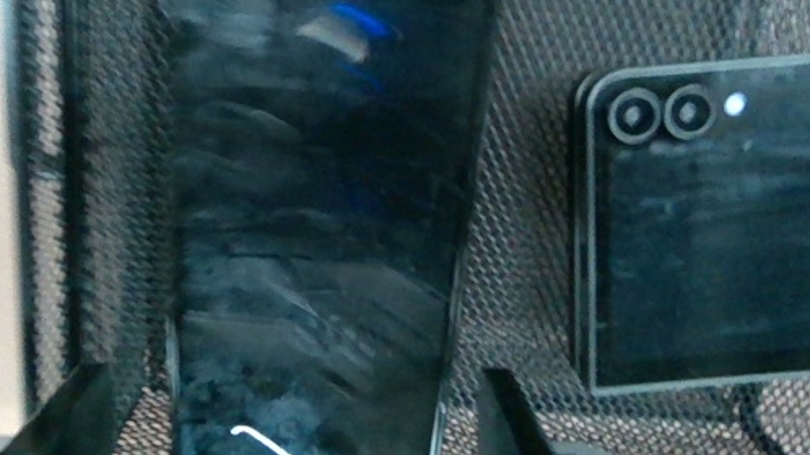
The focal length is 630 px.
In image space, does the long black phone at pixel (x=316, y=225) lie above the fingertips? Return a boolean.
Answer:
True.
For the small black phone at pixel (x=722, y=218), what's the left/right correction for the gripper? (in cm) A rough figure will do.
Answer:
10cm to the right.
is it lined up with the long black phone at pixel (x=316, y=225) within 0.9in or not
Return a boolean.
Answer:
False
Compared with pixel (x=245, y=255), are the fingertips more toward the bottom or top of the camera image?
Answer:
Bottom.
